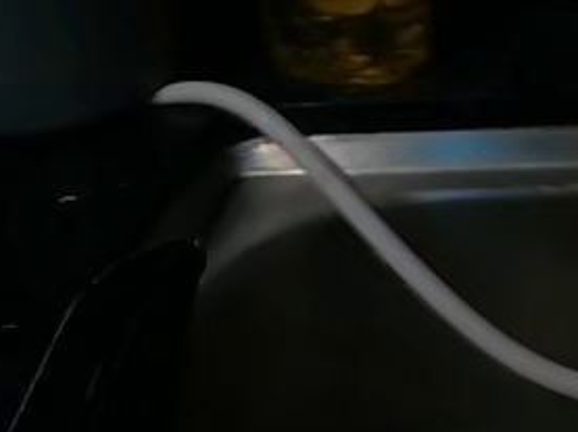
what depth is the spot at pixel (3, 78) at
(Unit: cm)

About 40.1cm.

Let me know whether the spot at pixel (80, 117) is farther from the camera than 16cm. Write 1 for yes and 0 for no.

1

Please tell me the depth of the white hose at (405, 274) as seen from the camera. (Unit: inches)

About 14.5in.

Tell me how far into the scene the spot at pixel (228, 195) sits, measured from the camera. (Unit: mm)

About 396mm.

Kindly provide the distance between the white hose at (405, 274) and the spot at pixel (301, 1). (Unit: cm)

About 14.5cm.

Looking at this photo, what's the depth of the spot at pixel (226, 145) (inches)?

About 16.0in.

